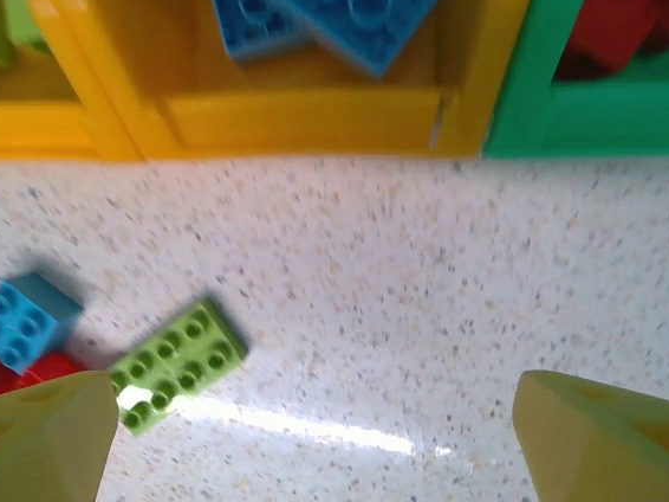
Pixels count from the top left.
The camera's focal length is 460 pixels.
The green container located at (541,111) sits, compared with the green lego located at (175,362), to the right in the photo.
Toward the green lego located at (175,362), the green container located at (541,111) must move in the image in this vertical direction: down.
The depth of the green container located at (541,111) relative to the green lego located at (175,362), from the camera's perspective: closer.
